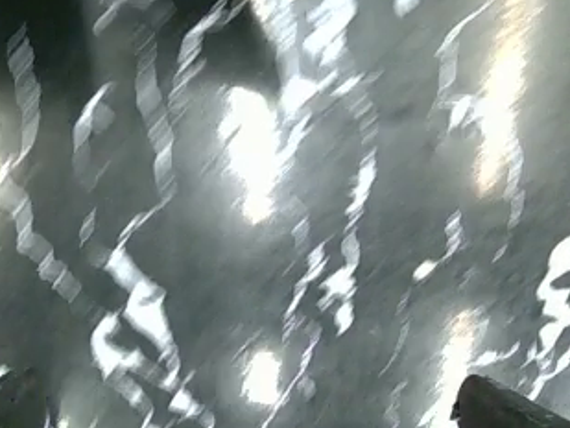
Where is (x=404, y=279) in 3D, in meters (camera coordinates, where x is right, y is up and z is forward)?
(0.042, -0.023, 0.255)

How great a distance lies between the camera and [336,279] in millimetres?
247

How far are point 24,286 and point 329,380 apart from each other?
0.386 feet

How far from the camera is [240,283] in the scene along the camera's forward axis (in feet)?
0.78

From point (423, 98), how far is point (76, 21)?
10.2 centimetres

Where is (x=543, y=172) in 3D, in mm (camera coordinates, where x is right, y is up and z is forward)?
(86, 13, 246)

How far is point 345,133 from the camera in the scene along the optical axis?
0.725ft

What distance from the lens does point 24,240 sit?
21.3 centimetres

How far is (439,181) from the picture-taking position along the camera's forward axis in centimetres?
23.8

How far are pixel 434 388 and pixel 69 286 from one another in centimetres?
15.1

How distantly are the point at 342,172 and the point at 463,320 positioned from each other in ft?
0.28

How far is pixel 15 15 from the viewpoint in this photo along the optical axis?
0.600 feet

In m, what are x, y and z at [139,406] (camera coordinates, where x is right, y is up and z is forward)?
(-0.053, -0.070, 0.255)

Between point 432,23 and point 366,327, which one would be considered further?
point 366,327

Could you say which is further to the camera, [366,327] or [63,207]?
[366,327]

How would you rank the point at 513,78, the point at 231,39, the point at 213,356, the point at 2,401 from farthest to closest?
1. the point at 213,356
2. the point at 513,78
3. the point at 231,39
4. the point at 2,401

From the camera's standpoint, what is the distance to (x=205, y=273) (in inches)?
9.20

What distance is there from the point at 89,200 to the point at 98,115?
0.03 metres

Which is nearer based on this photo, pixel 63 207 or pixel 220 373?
pixel 63 207

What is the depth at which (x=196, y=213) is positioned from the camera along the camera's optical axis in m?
0.22

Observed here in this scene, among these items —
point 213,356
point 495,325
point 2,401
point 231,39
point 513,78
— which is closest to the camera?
point 2,401

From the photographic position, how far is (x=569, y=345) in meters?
0.29

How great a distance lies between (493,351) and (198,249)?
13.1cm
